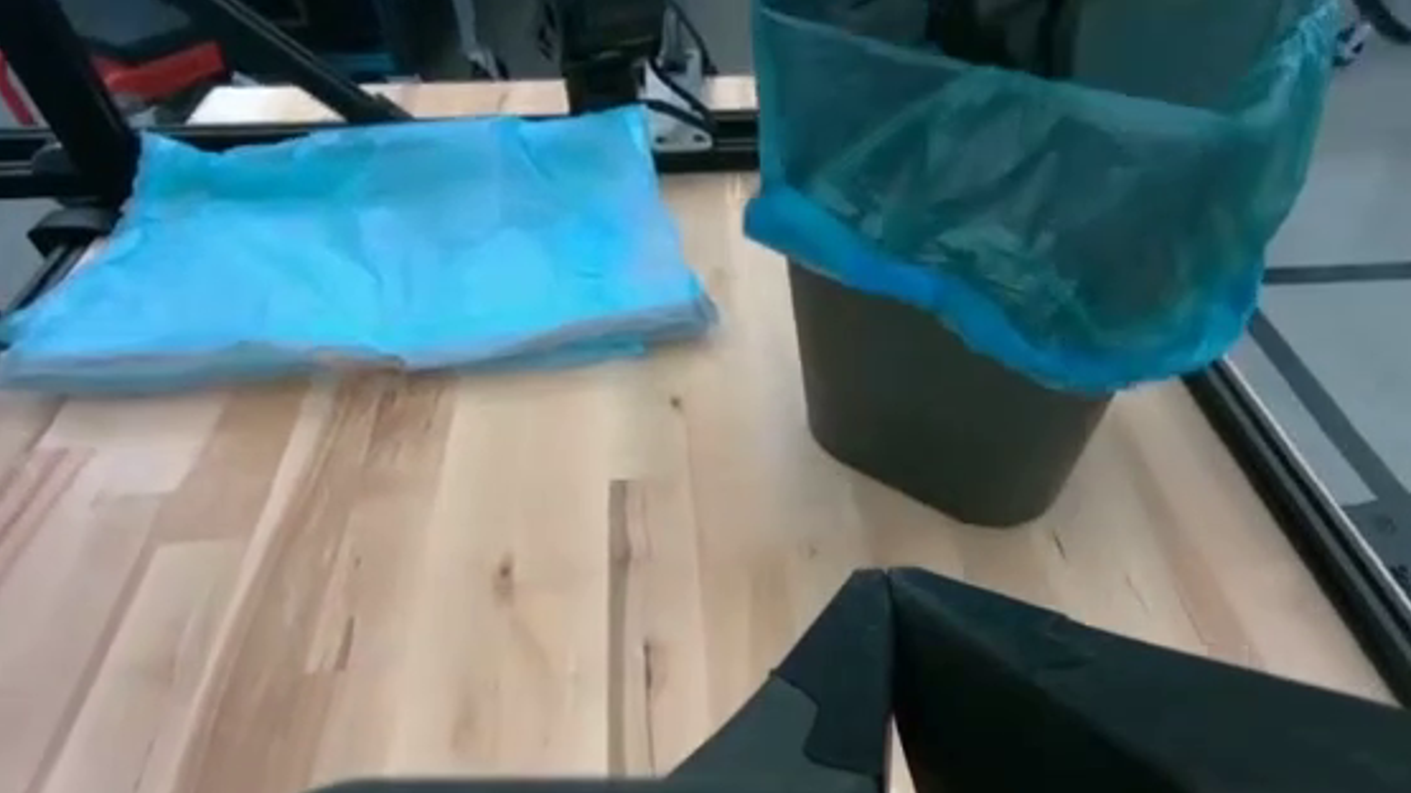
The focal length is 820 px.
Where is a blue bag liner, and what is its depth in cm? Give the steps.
Location: (413, 245)
Opposite edges: (83, 266), (677, 232)
Apparent span = sqrt((677 - 83)^2 + (266 - 232)^2) = 595 px
Actual span ≈ 39.2 cm
Depth = focal length * actual span / apparent span = 820 * 39.2 / 595 = 54.0 cm
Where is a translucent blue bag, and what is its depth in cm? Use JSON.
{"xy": [1046, 196], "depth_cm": 27.9}
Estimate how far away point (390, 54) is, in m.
2.311
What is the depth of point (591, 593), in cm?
40.1
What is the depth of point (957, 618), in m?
0.083
